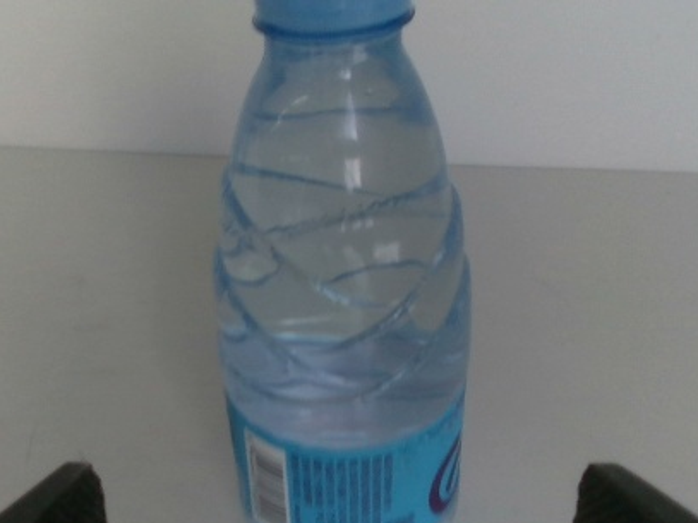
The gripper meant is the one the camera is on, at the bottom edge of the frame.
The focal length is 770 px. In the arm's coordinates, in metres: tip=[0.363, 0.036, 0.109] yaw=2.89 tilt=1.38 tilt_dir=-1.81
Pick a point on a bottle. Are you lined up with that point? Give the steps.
Bottle: pixel (336, 420)
Where the gripper would land if it went straight down: below the image
Offset right in the image ~ 0.001 m
Offset up in the image ~ 0.062 m
Image right, in the arm's axes = (cos(yaw), sin(yaw)) = (cos(2.89), sin(2.89)) = (-0.969, 0.249)
Image up, in the arm's axes = (-sin(yaw), cos(yaw)) = (-0.249, -0.969)
Move = offset right * image right + offset up * image up = 0.001 * (-0.969, 0.249) + 0.062 * (-0.249, -0.969) = (-0.016, -0.060) m
New position = tip + move = (0.363, 0.036) + (-0.016, -0.060) = (0.347, -0.024) m
Distance to move = sqrt((-0.016)**2 + (-0.060)**2) = 0.062 m
Lined up (within 0.02 m)? 0.062 >= 0.02, so no
